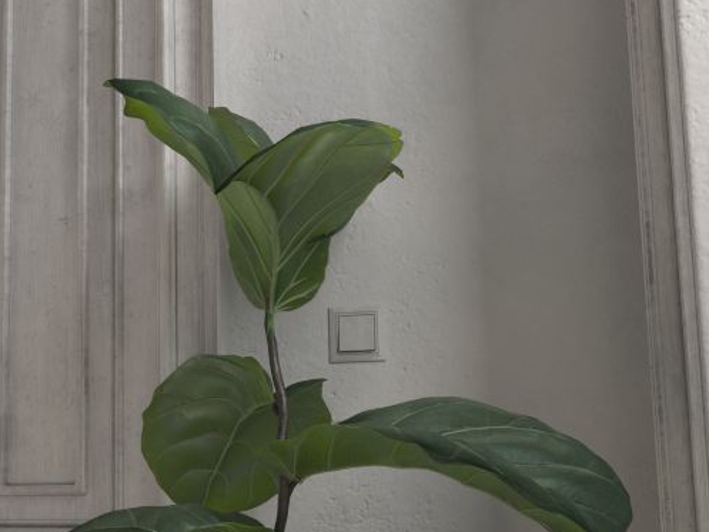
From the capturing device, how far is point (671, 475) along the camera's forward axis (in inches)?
57.4

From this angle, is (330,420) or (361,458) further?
(330,420)

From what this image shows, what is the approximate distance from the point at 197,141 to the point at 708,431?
0.65 m

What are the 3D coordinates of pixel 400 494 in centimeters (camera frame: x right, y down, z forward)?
(6, 32, 176)

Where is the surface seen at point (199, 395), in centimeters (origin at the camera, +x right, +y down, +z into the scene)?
(-20, 17, 162)

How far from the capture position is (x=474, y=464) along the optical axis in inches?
46.9

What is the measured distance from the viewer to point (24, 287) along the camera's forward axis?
2.06 m

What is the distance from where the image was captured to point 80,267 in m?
1.98

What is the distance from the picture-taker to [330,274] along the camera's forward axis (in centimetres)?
183

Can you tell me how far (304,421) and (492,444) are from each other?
1.24 ft

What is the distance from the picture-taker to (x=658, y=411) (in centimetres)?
148

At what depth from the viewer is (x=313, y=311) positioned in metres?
1.82

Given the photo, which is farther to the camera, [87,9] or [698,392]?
[87,9]

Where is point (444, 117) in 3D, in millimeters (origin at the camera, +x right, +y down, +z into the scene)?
(129, -214, 1837)

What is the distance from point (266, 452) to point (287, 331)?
465mm

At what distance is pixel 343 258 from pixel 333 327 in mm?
101

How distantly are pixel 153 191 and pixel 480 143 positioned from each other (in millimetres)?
495

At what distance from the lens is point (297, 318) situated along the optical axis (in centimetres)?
182

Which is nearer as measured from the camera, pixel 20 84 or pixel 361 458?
pixel 361 458

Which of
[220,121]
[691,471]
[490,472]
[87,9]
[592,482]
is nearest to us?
[490,472]

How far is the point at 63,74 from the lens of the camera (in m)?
2.07

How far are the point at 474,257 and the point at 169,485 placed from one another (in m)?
0.53

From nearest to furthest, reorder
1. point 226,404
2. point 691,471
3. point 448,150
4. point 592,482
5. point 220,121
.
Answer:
point 592,482
point 691,471
point 226,404
point 220,121
point 448,150
